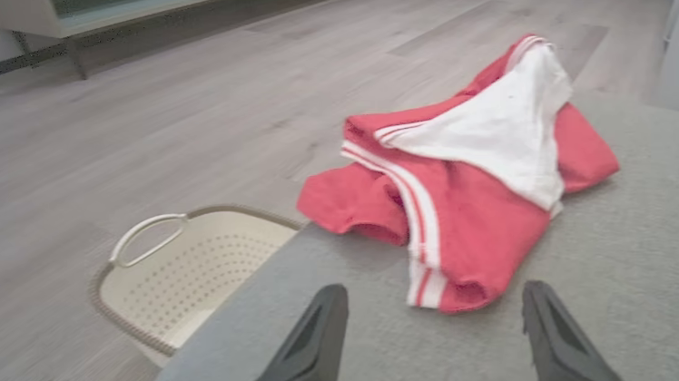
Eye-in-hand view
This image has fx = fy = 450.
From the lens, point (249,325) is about 23.5cm away.
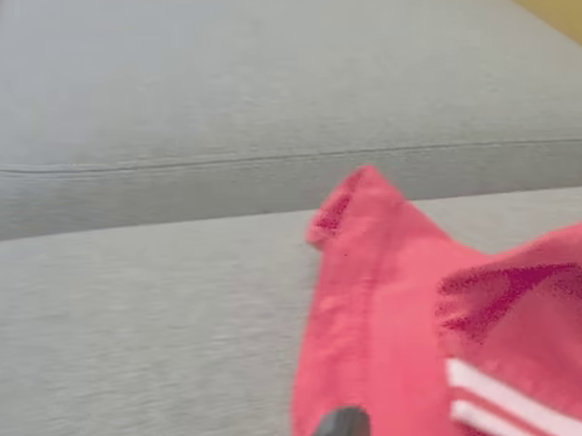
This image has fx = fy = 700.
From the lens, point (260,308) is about 25.6cm away.
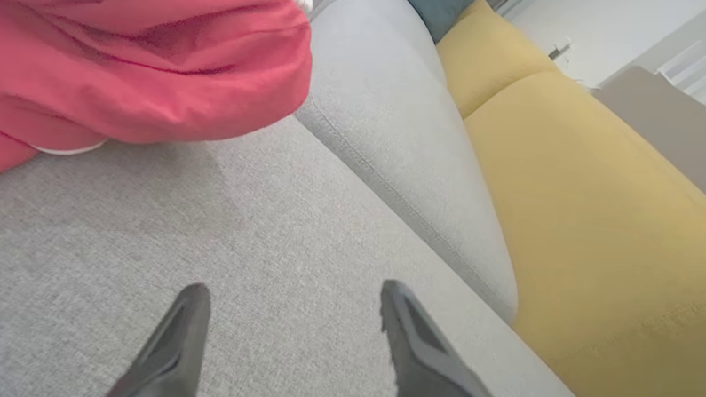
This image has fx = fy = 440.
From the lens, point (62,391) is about 12.5cm away.
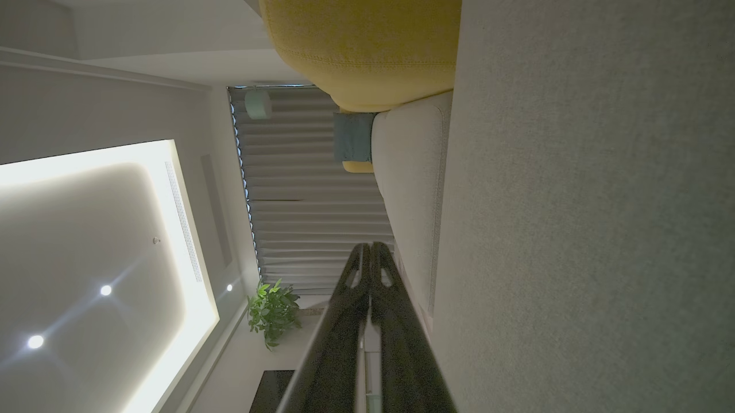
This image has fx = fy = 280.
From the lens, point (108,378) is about 214.5cm away.
